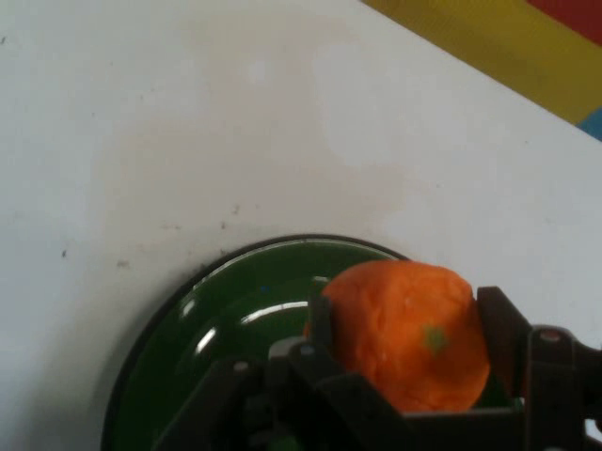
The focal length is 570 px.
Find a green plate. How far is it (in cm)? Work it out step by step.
Pixel: (245, 303)
Edges: (107, 412), (339, 237)
Size in the image = √((339 - 107)² + (412 - 237)²) = 291 px
Actual size ≈ 15.6 cm
Depth = focal length · actual size / size in the image = 570 · 15.6 / 291 = 30.6 cm
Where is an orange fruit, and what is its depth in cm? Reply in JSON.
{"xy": [406, 323], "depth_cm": 16.3}
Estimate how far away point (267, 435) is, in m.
0.129
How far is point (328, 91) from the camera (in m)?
0.402
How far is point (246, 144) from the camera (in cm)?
36.5
